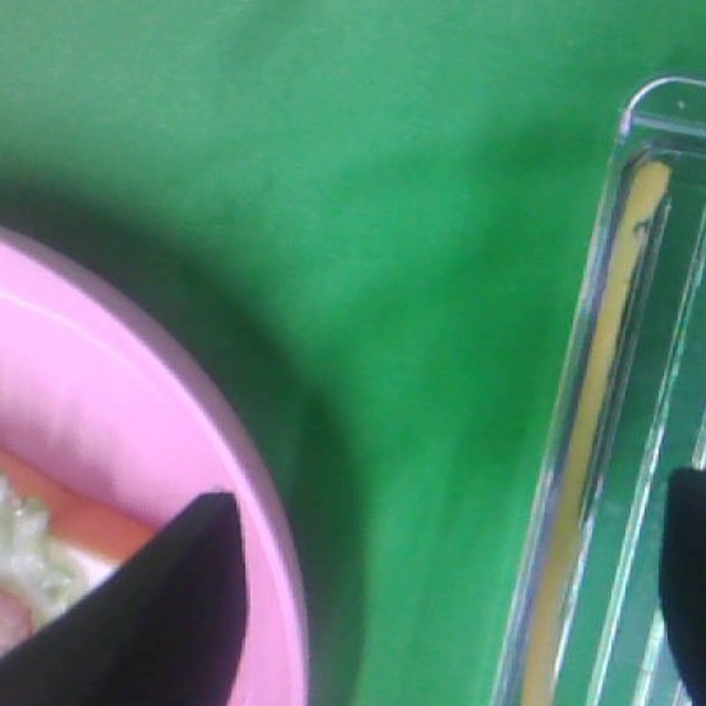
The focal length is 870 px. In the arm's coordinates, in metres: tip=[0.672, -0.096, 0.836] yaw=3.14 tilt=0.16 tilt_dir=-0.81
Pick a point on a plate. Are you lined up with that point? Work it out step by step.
Plate: pixel (2, 335)
Spot straight below the gripper: (470, 352)
Error right in the image ≈ -0.112 m
Error up in the image ≈ 0.003 m
Image right, in the arm's axes = (cos(yaw), sin(yaw)) = (cos(3.14), sin(3.14)) = (-1.000, 0.002)
Image up, in the arm's axes = (-sin(yaw), cos(yaw)) = (-0.002, -1.000)
Move = error right × image right + error up × image up = -0.112 × (-1.000, 0.002) + 0.003 × (-0.002, -1.000) = (0.112, -0.003) m
Target = tip + move = (0.672, -0.096) + (0.112, -0.003) = (0.784, -0.099) m
Distance to move = √(0.112² + (-0.003)²) = 0.112 m
Lined up (within 0.02 m)? 0.112 ≥ 0.02, so no
